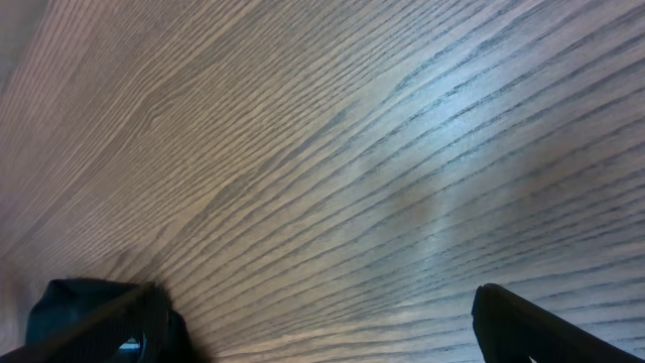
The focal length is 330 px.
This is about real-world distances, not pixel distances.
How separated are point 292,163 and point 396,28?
10.2 cm

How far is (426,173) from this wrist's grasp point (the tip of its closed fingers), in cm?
11.0

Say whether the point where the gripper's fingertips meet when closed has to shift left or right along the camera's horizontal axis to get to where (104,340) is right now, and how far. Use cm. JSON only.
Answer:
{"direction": "left", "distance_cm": 4.5}

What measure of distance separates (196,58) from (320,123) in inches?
4.58

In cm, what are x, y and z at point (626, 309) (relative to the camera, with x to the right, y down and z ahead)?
(13.9, 5.9, 14.8)

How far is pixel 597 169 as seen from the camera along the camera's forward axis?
14.5cm

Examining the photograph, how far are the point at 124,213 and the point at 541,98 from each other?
34.2 cm

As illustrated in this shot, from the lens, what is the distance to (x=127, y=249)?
32.0 centimetres

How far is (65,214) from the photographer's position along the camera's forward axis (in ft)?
1.20

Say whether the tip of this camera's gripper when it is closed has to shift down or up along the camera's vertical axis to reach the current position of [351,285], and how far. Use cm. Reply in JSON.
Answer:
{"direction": "down", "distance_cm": 3.3}

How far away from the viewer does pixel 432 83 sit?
0.17m

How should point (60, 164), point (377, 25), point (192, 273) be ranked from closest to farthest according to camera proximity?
point (377, 25)
point (192, 273)
point (60, 164)

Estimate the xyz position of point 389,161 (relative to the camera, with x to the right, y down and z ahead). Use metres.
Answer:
(0.040, -0.011, 0.188)

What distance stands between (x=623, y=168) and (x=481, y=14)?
0.09m

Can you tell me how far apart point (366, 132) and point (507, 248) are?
9.7cm

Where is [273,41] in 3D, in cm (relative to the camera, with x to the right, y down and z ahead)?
(-3.0, -9.0, 21.2)

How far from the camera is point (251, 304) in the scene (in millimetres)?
254

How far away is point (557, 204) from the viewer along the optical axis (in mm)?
154

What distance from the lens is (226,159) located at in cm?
24.5

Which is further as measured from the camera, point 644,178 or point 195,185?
point 195,185

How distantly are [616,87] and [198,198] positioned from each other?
0.26 metres

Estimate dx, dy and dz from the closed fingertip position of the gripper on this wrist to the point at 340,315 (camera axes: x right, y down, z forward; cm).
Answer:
(1.4, 5.5, 12.3)

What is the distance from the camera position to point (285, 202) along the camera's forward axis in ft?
0.74

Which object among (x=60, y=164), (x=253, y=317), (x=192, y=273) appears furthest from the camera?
(x=60, y=164)

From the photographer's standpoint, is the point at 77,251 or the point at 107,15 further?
the point at 77,251

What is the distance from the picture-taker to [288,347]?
0.796ft

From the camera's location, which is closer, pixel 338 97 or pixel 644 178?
pixel 644 178
